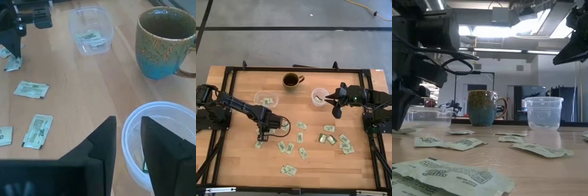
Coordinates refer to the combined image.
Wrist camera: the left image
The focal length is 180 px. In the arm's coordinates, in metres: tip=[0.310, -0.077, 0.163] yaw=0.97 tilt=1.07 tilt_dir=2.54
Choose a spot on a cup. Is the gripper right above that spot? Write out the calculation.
Cup: at (187, 122)
Going straight down, the gripper lands at: (118, 193)
Gap right in the image: about 0.089 m
Gap up in the image: about 0.067 m
Image right, in the arm's axes = (cos(yaw), sin(yaw)) = (cos(0.97), sin(0.97)) = (0.565, 0.825)
Image up, in the arm's axes = (-sin(yaw), cos(yaw)) = (-0.825, 0.565)
Move = gap right * image right + gap up * image up = 0.089 * (0.565, 0.825) + 0.067 * (-0.825, 0.565) = (-0.005, 0.111) m
Target = tip + move = (0.310, -0.077) + (-0.005, 0.111) = (0.305, 0.034) m
Length of the move = sqrt((-0.005)^2 + 0.111^2) = 0.111 m
Lined up (within 0.02 m)? 0.111 >= 0.02, so no
